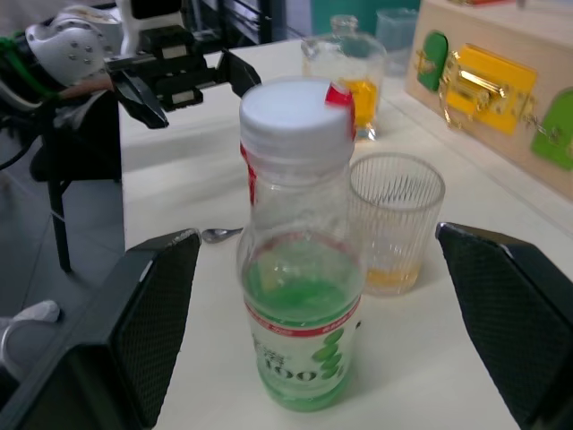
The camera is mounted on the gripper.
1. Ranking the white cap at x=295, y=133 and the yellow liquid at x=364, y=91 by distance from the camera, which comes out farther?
The yellow liquid
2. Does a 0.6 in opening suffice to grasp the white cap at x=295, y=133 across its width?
Nope
